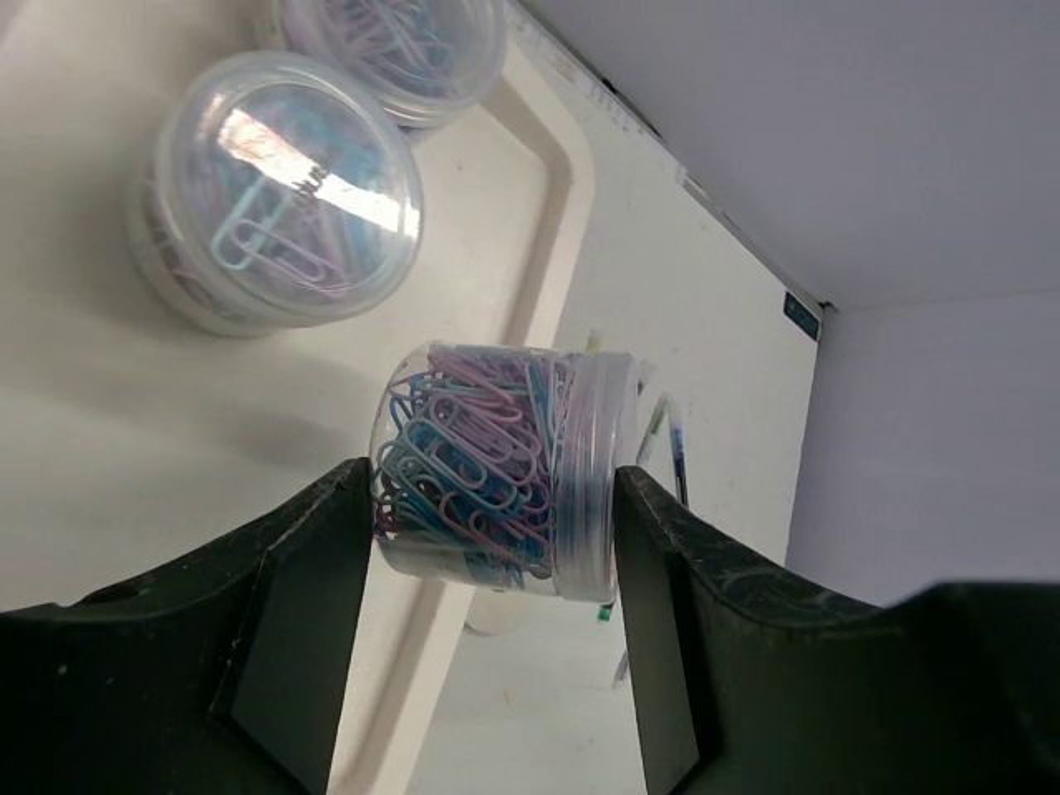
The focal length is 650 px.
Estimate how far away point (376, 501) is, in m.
0.141
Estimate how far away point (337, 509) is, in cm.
11.5
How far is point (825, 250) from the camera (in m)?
0.863
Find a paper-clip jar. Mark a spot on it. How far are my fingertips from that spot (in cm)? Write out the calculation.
Where the fingertips would meet: at (494, 477), depth: about 14.9 cm
Paper-clip jar: at (274, 216), depth: about 14.1 cm
Forward = object depth - fingertip depth = 14.1 - 14.9 = -0.8 cm
Right of the fingertips: about -4.8 cm
Down from the fingertips: about -5.8 cm
Total distance = sqrt(forward^2 + right^2 + down^2) = sqrt((-0.8)^2 + (-4.8)^2 + (-5.8)^2) = 7.6 cm
